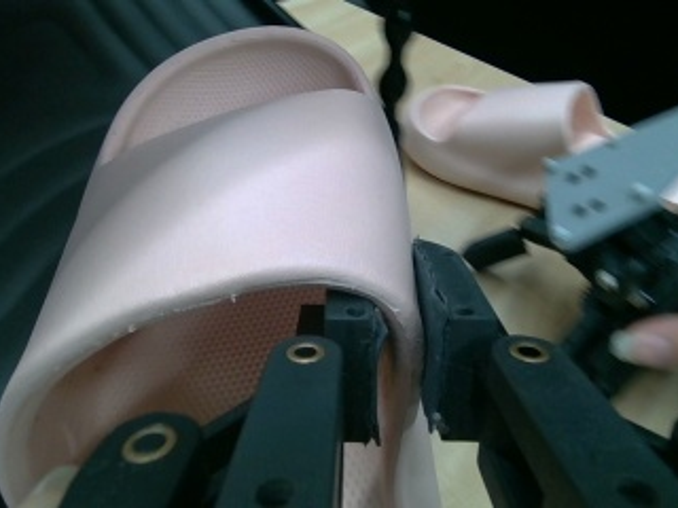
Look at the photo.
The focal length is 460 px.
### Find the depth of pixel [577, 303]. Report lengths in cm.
31.6

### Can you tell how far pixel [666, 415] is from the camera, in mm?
269

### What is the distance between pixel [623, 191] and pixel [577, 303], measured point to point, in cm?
14.0

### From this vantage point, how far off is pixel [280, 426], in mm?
56

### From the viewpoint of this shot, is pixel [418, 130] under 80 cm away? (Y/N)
Y

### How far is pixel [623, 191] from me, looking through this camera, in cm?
19.8

